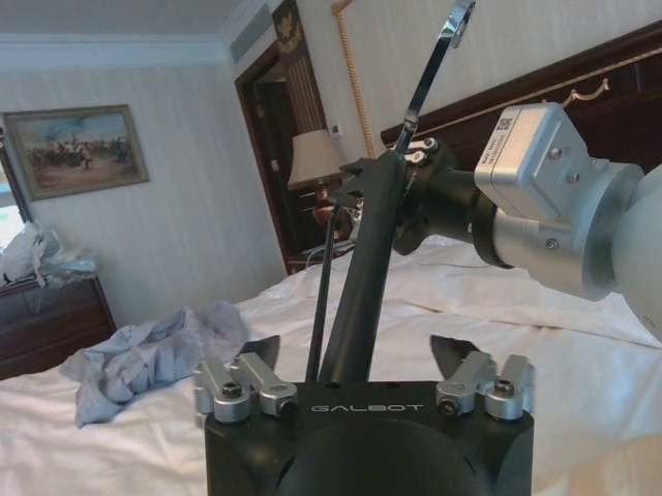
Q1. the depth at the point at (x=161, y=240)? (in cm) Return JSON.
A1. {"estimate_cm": 318.8}

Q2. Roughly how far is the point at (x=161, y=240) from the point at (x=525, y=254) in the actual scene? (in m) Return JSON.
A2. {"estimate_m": 3.295}

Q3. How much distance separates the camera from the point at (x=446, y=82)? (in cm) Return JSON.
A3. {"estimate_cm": 195.5}

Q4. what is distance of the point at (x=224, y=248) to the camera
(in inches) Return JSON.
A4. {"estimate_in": 136.7}

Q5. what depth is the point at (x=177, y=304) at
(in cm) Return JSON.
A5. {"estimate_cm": 324.1}

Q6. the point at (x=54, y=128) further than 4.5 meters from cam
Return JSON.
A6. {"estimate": false}

